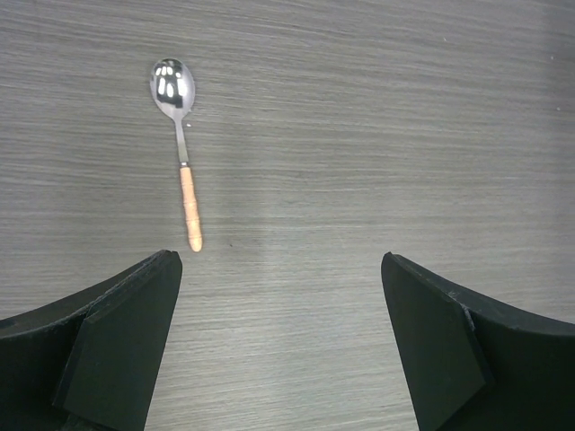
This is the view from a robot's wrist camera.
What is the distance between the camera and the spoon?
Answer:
296 mm
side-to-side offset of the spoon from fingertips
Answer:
93 mm left
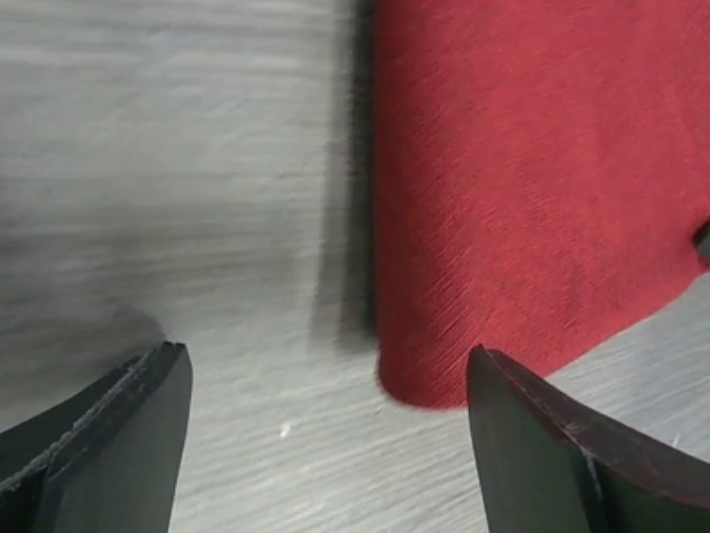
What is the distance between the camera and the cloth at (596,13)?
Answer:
206 mm
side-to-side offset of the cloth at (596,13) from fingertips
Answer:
79 mm right
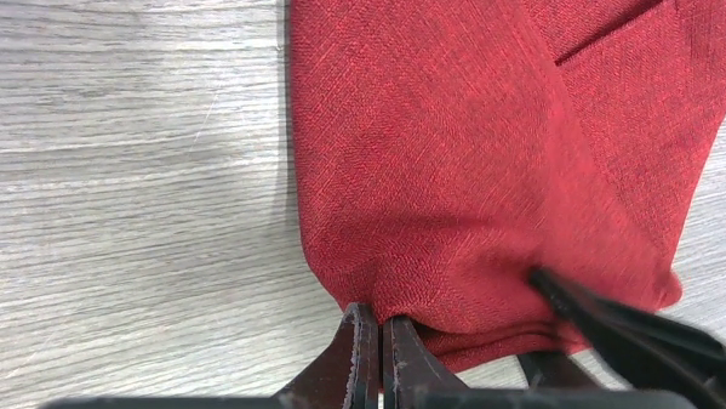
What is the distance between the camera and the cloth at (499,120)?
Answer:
192 mm
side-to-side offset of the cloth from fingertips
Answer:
49 mm right
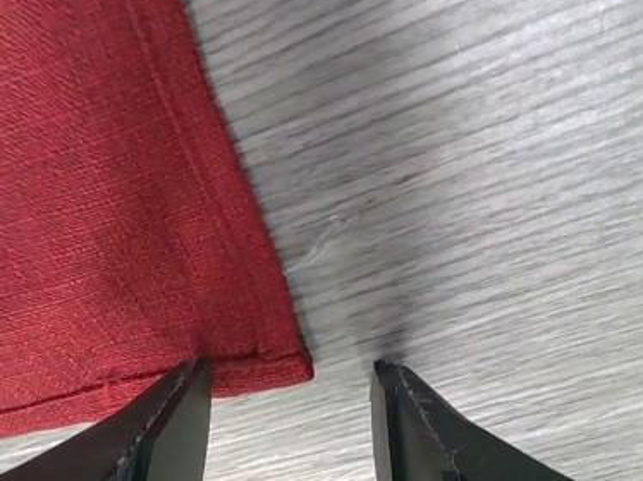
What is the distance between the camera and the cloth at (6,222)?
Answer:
139 mm
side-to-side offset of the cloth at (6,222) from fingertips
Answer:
60 mm left
